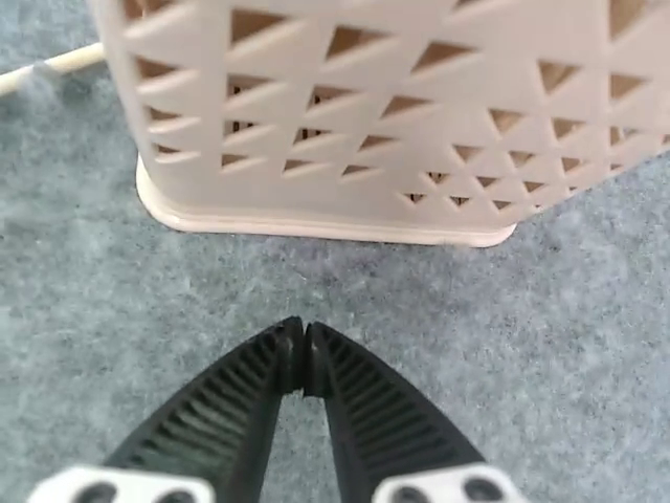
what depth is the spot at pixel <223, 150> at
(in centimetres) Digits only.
11.2
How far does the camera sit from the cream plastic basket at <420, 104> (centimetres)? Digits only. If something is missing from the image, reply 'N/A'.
9.6
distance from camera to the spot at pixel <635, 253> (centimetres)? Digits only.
19.7
